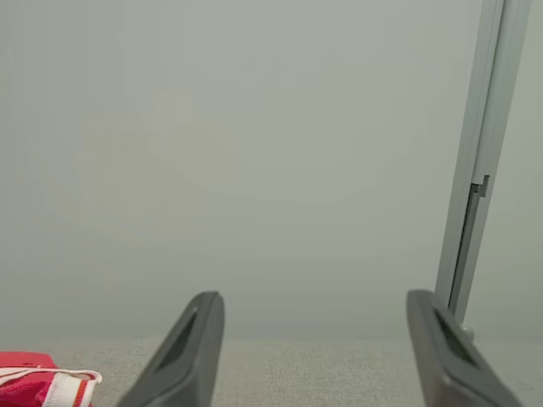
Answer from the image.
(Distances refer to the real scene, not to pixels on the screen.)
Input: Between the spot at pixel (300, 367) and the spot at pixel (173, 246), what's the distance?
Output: Around 0.366 metres, point to point.
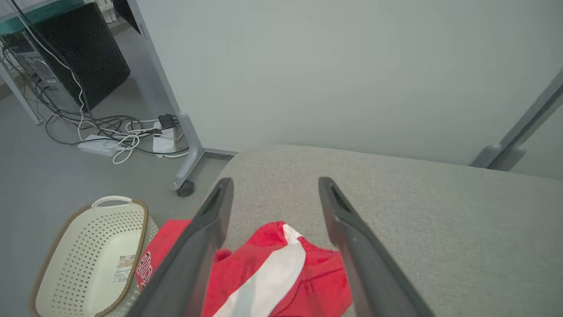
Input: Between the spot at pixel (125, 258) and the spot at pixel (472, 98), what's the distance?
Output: Around 1.058 metres, point to point.
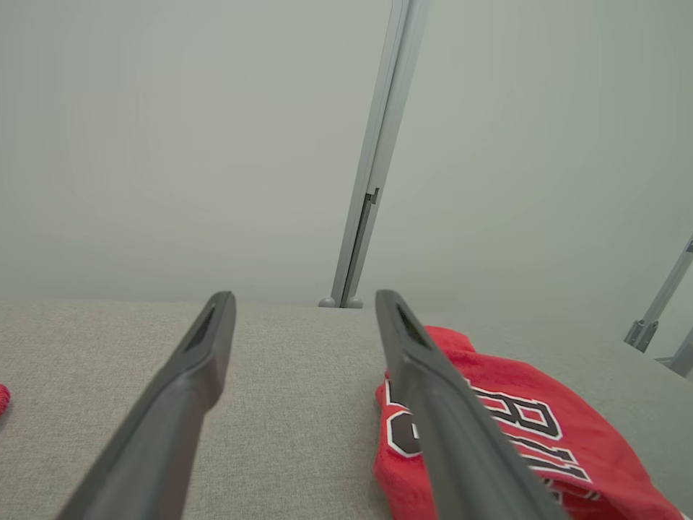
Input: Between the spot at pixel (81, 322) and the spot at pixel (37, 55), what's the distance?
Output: Around 0.447 metres, point to point.
